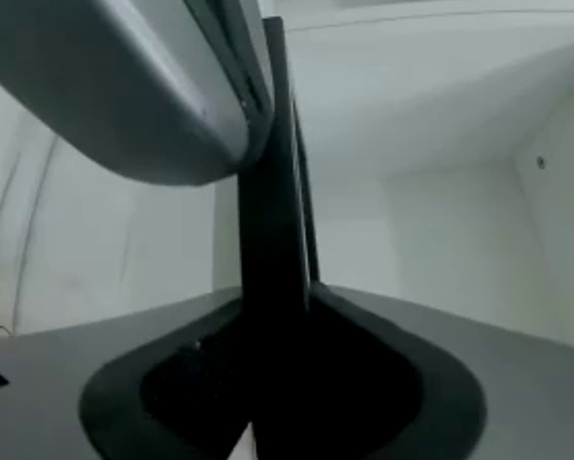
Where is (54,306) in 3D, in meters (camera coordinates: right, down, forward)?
(-0.358, 0.142, 0.446)

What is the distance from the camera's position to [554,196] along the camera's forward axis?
33.0 cm

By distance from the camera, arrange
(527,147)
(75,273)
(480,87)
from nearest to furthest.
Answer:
(480,87) → (527,147) → (75,273)

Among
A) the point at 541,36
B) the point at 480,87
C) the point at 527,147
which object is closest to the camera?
the point at 541,36

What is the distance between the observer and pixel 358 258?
1.345 ft

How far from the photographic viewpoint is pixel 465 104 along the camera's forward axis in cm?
25.8

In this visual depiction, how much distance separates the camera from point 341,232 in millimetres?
419

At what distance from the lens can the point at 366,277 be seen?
40.4cm

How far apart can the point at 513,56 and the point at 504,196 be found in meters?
0.252

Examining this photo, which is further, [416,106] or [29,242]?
[29,242]

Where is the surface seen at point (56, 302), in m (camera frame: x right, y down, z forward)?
(-0.355, 0.135, 0.447)

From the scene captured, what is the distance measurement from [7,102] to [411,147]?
30.63 inches

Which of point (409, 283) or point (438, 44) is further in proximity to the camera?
point (409, 283)

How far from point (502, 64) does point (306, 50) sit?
0.564 ft

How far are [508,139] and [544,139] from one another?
0.046 m

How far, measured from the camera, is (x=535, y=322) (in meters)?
0.362

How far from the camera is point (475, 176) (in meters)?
0.407

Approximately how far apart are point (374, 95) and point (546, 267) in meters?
0.353

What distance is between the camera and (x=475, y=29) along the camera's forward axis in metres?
0.169

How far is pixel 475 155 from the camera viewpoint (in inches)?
14.78

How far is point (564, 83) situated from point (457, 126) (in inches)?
4.88

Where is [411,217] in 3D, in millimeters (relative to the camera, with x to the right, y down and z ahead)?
(166, -11, 411)

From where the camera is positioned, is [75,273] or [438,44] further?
[75,273]
